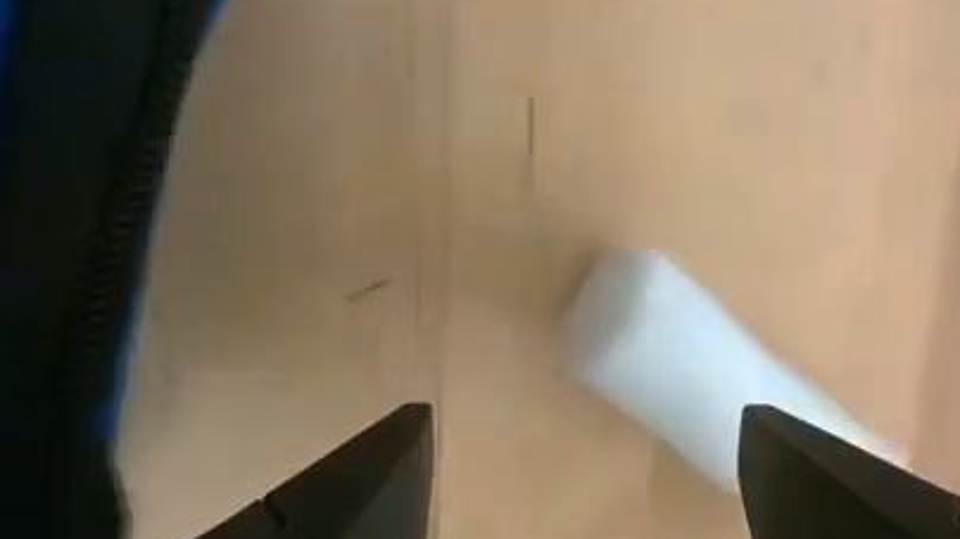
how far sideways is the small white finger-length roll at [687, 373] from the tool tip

Right by 2.0 cm

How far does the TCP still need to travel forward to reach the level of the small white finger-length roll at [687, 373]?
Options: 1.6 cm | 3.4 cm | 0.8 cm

3.4 cm

